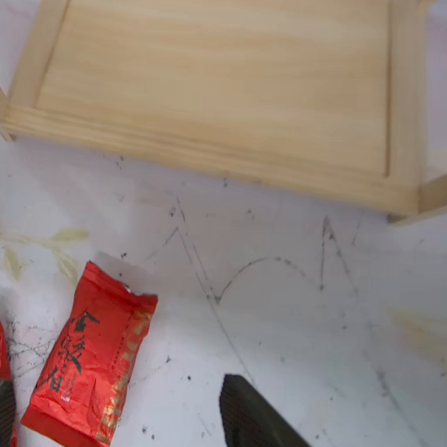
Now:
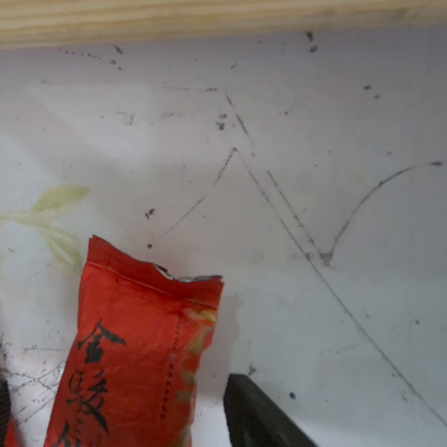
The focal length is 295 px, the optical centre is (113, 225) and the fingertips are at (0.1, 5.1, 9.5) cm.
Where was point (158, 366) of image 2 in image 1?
[115, 338]
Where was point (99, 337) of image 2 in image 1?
[84, 317]
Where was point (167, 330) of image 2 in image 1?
[123, 319]
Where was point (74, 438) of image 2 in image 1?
[58, 376]
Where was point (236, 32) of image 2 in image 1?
[184, 170]
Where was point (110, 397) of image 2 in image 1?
[85, 352]
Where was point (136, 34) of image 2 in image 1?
[133, 157]
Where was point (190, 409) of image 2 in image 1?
[130, 365]
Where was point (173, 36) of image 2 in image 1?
[152, 162]
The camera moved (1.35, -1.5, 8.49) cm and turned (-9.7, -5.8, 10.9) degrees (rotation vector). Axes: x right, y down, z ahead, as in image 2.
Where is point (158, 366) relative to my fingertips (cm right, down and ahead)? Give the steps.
In image 1: (115, 338)
Lens distortion: small
Without the rotation = (115, 338) rotated by (9.7, 5.8, -10.9) degrees = (160, 280)
Disparity in y = 280 - 366 = -86 px
Pixels from centre = 280 - 225 = 55 px
Depth = (focal length · move down - pixels from centre · move ahead) / disparity = (295 · (-1.5) - 55 · 8.49) / (-86) = (-442.5 - 466.95) / (-86) = -909.45 / (-86) = 10.6 cm
Right of the camera ≈ 1.6 cm
Down from the camera ≈ 4.7 cm
Offset = (right, down, depth) - fingertips = (1.6, 4.7, 10.6) - (0.1, 5.1, 9.5) = (1.5, -0.4, 1.1) cm
Between the fingers? maybe
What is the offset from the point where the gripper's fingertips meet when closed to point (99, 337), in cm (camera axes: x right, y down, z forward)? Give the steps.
In image 1: (84, 317)
Lens distortion: small
Without the rotation = (84, 317) rotated by (9.7, 5.8, -10.9) degrees = (127, 265)
Disparity in y = 265 - 337 = -72 px
Pixels from centre = 265 - 225 = 40 px
Depth = (focal length · move down - pixels from centre · move ahead) / disparity = (295 · (-1.5) - 40 · 8.49) / (-72) = (-442.5 - 339.6) / (-72) = -782.1 / (-72) = 10.9 cm
Right of the camera ≈ -0.5 cm
Down from the camera ≈ 3.9 cm
Offset = (right, down, depth) - fingertips = (-0.5, 3.9, 10.9) - (0.1, 5.1, 9.5) = (-0.6, -1.2, 1.4) cm
Between the fingers? no
